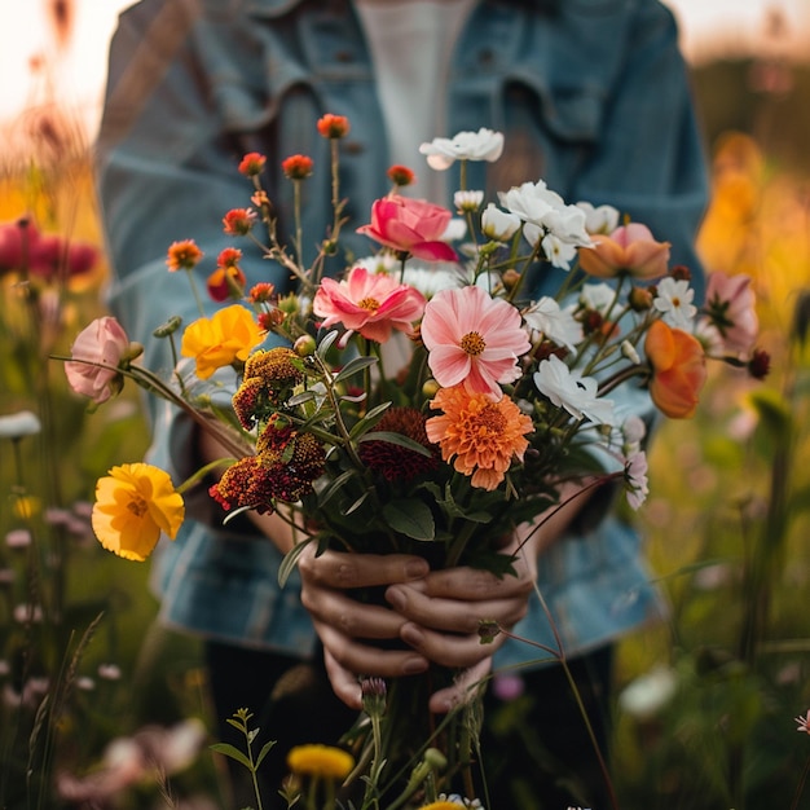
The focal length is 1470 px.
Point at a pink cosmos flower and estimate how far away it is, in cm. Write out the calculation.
Pixel: (369, 304)
Edge pixels: (315, 298), (423, 309)
Apparent size = sqrt((423 - 315)^2 + (309 - 298)^2) = 109 px
True size ≈ 6.5 cm
Depth = focal length * true size / apparent size = 1470 * 6.5 / 109 = 87.7 cm
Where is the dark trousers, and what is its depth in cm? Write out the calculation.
Pixel: (509, 736)
Edge pixels: (214, 705), (606, 740)
Apparent size = sqrt((606 - 214)^2 + (740 - 705)^2) = 394 px
True size ≈ 37.8 cm
Depth = focal length * true size / apparent size = 1470 * 37.8 / 394 = 141.0 cm
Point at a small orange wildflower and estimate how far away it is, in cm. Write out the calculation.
Pixel: (479, 434)
Edge pixels: (434, 397), (522, 459)
Apparent size = sqrt((522 - 434)^2 + (459 - 397)^2) = 108 px
True size ≈ 6.3 cm
Depth = focal length * true size / apparent size = 1470 * 6.3 / 108 = 85.8 cm
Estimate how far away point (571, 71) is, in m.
1.42
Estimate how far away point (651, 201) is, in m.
1.36
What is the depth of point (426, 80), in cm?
142.2
